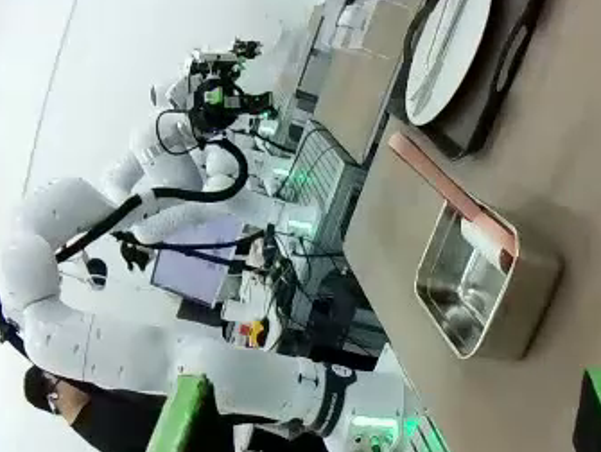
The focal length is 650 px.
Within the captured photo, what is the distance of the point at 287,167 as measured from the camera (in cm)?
294.8

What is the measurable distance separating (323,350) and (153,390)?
124.8cm

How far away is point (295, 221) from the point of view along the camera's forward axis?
2.154 m

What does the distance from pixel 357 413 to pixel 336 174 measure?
1.192 m

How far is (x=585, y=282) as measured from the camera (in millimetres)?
492

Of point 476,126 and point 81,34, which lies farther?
point 81,34

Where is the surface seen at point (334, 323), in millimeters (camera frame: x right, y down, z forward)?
(113, 335, 2221)

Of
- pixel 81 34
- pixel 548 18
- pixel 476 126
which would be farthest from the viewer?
pixel 81 34

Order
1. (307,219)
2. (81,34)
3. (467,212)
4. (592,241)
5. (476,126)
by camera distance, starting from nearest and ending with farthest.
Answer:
(592,241)
(467,212)
(476,126)
(307,219)
(81,34)

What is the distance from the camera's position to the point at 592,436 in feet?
0.383

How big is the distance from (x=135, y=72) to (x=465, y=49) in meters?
3.529

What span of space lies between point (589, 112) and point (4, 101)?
415.0 centimetres

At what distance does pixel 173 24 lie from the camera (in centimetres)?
396.9

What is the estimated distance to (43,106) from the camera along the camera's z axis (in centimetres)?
403.2

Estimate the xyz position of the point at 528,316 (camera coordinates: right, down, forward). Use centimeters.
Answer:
(19.1, 7.8, 52.4)

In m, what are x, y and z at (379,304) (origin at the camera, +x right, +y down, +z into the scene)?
(0.113, 0.114, 0.939)

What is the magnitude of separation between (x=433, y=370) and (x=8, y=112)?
4.017 metres

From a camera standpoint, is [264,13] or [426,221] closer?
[426,221]

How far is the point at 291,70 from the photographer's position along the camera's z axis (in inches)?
164.78

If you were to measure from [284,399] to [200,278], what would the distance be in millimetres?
2270

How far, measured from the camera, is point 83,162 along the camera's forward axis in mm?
4218

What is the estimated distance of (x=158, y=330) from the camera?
1.043 m

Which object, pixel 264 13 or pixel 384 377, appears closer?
pixel 384 377
